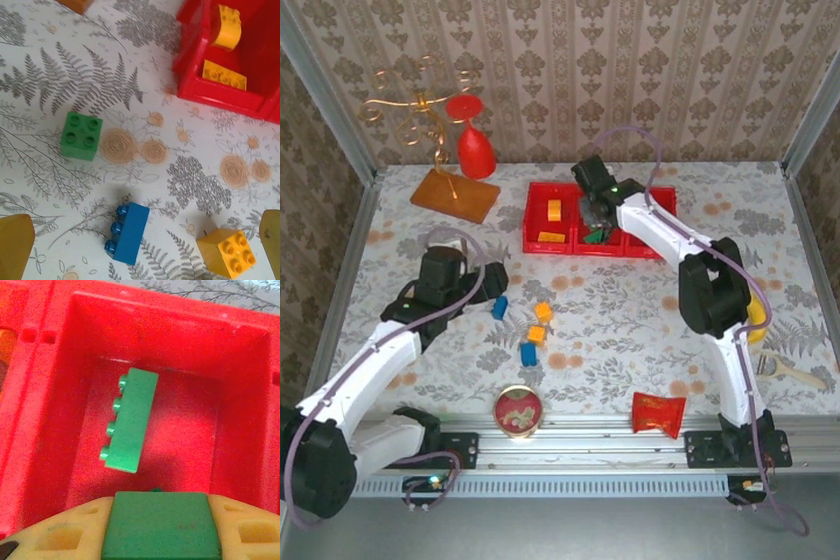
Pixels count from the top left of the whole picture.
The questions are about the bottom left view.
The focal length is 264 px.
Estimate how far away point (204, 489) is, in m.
0.187
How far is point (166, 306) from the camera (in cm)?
13.0
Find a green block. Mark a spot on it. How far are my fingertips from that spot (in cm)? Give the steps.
Where the fingertips would meet: pixel (160, 510), depth ≈ 9.3 cm
Green block: pixel (161, 526), depth ≈ 7.2 cm
Ahead = object depth - fingertip depth = 7.2 - 9.3 = -2.1 cm
Right of the fingertips ≈ 0.0 cm
Down from the fingertips ≈ -0.4 cm
Distance = sqrt(ahead^2 + right^2 + down^2) = sqrt((-2.1)^2 + 0.0^2 + (-0.4)^2) = 2.1 cm
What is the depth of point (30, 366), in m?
0.119
